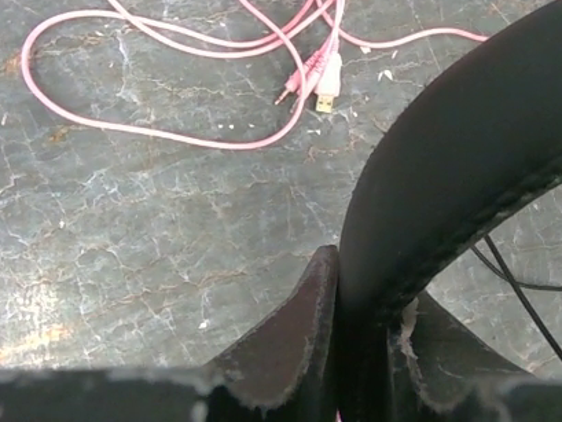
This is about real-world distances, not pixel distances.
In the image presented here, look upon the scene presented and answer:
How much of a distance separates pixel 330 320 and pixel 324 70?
1.098 feet

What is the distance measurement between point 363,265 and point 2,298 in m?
0.336

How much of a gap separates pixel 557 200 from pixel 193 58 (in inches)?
11.90

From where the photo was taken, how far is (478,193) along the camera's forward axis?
0.076 m

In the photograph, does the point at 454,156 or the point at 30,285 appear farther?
the point at 30,285

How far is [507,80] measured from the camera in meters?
0.079

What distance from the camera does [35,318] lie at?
379 millimetres

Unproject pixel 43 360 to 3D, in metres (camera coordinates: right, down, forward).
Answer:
(-0.137, 0.088, 0.377)

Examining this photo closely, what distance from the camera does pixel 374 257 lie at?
0.090 metres

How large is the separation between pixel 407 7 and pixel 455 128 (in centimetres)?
39.8

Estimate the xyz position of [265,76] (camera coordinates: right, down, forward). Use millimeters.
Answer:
(-9, -95, 419)

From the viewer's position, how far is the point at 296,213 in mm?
414

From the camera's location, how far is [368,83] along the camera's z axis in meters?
0.434

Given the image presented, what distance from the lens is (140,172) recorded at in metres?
0.398

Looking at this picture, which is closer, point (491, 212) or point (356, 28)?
point (491, 212)

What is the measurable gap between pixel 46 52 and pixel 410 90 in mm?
249

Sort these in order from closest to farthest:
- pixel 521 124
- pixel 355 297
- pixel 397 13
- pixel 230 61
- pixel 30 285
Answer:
pixel 521 124 < pixel 355 297 < pixel 30 285 < pixel 230 61 < pixel 397 13

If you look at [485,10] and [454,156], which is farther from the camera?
[485,10]

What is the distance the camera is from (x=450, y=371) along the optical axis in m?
0.077

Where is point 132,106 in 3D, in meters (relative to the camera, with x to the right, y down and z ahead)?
(-0.094, -0.068, 0.400)

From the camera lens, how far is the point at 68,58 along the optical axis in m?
0.395

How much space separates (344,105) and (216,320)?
0.572 feet

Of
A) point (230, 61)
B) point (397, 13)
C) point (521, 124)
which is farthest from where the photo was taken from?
point (397, 13)
